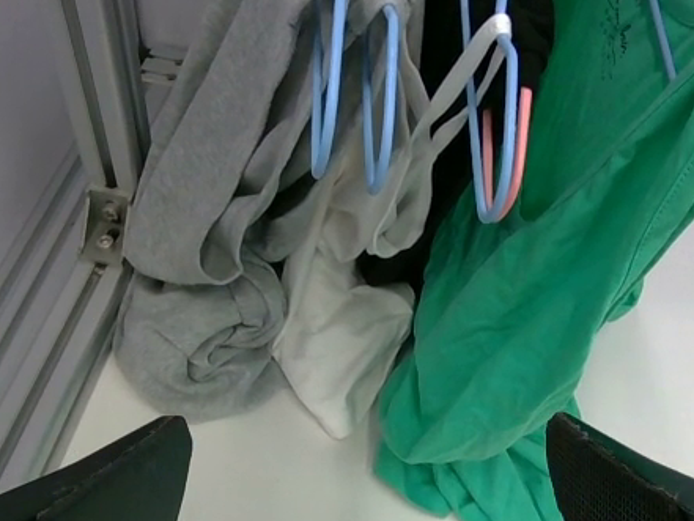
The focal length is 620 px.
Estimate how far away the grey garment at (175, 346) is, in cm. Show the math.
Real size ≈ 12.1 cm
Edge pixels: (117, 358), (282, 325)
Size in the image = √((282 - 117)² + (358 - 325)²) = 168 px
Depth = focal length × real size / size in the image = 620 × 12.1 / 168 = 44.7 cm
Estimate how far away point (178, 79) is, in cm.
40.9
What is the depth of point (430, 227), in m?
0.38
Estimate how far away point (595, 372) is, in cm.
53.2
